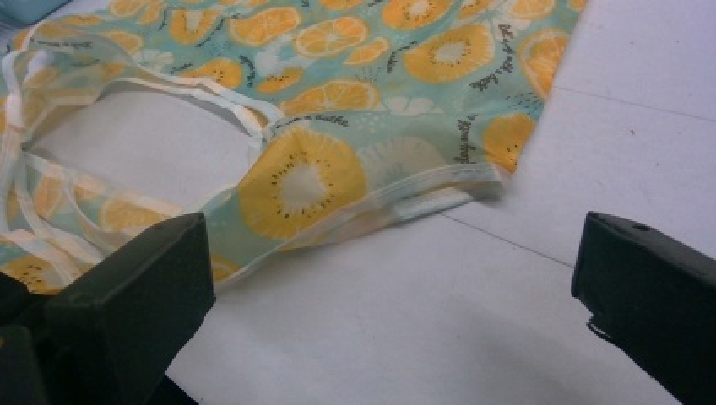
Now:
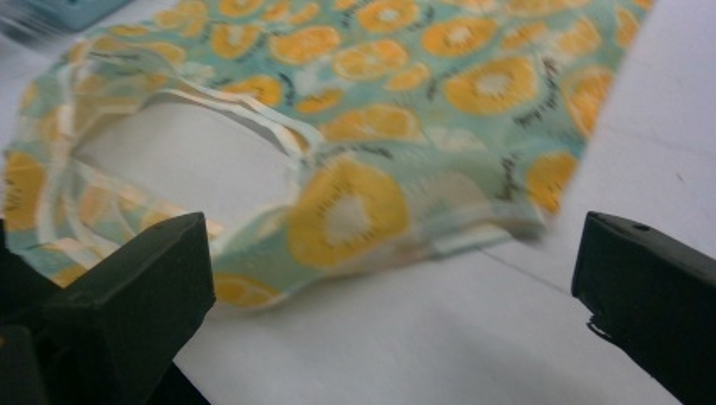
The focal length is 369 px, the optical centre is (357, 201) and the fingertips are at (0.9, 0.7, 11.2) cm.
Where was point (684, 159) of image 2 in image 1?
[637, 115]
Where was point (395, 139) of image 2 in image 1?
[354, 109]
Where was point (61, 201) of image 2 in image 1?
[14, 195]
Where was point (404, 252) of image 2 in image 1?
[366, 220]
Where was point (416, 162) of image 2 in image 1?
[371, 128]
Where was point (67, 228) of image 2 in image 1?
[20, 221]
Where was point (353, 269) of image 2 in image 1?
[315, 239]
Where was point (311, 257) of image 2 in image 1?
[268, 228]
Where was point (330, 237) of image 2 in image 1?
[286, 206]
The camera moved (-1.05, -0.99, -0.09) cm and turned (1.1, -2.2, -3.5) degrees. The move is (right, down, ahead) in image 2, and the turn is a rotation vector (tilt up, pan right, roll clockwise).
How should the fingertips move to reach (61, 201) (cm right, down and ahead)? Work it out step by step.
In image 1: (14, 195)
Lens distortion: small
Without the rotation = (14, 195) rotated by (-1.1, 2.2, 3.5) degrees = (40, 182)
Shift in x = 40 - 61 = -21 px
Pixels from centre = 40 - 357 = -317 px
Depth = (focal length × move right - pixels from centre × move ahead) / shift = (369 × (-1.05) - (-317) × (-0.09)) / (-21) = (-387.45 - 28.53) / (-21) = -415.98 / (-21) = 19.8 cm
Right of the camera ≈ -16.1 cm
Down from the camera ≈ 0.0 cm
From the fingertips = (right, down, depth) - fingertips = (-16.1, 0.0, 19.8) - (0.9, 0.7, 11.2) = (-17.0, -0.7, 8.6) cm
Would closing now pinch that exact spot? no
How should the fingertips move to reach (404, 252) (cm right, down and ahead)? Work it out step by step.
In image 1: (366, 220)
Lens distortion: small
Without the rotation = (366, 220) rotated by (-1.1, 2.2, 3.5) degrees = (379, 228)
Shift in x = 379 - 404 = -25 px
Pixels from centre = 379 - 357 = 22 px
Depth = (focal length × move right - pixels from centre × move ahead) / shift = (369 × (-1.05) - 22 × (-0.09)) / (-25) = (-387.45 - (-1.98)) / (-25) = -385.47 / (-25) = 15.4 cm
Right of the camera = (x - centre x) × depth / focal length = (404 - 357) × 15.4 / 369 = 2.0 cm
Down from the camera = (y - centre y) × depth / focal length = (252 - 201) × 15.4 / 369 = 2.1 cm
From the fingertips = (right, down, depth) - fingertips = (2.0, 2.1, 15.4) - (0.9, 0.7, 11.2) = (1.1, 1.4, 4.2) cm
Would closing now pinch that exact spot? no
